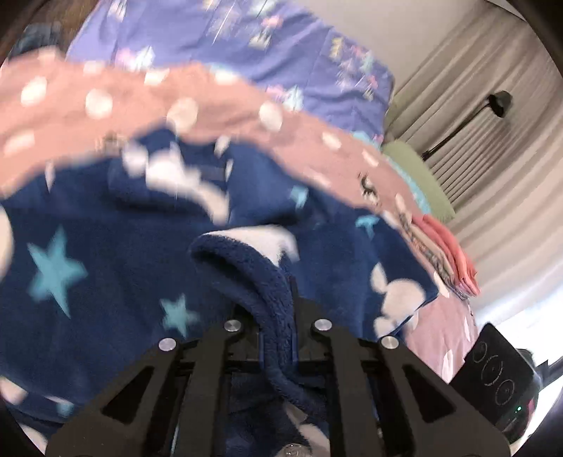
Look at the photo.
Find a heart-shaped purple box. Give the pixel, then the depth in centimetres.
No heart-shaped purple box in this image
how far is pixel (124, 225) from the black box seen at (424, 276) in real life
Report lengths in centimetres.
Not in this picture
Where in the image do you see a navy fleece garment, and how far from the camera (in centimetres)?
(106, 281), 10.3 cm
